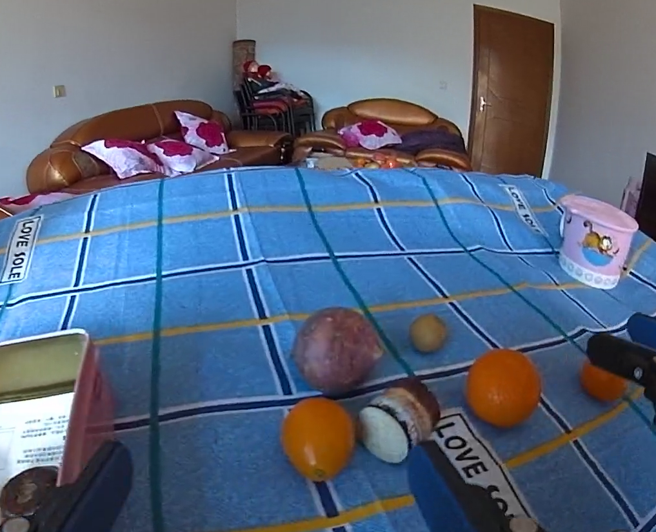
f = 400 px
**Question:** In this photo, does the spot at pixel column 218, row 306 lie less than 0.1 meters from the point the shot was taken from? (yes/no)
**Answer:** No.

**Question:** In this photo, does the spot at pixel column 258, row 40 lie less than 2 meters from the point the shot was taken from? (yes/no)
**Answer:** No.

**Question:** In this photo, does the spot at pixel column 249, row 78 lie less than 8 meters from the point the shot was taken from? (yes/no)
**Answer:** Yes.

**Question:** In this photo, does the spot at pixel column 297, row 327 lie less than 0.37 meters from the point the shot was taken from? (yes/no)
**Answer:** Yes.

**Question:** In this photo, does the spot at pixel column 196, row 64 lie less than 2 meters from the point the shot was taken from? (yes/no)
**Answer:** No.

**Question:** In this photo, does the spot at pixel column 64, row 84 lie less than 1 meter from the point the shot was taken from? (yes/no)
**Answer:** No.

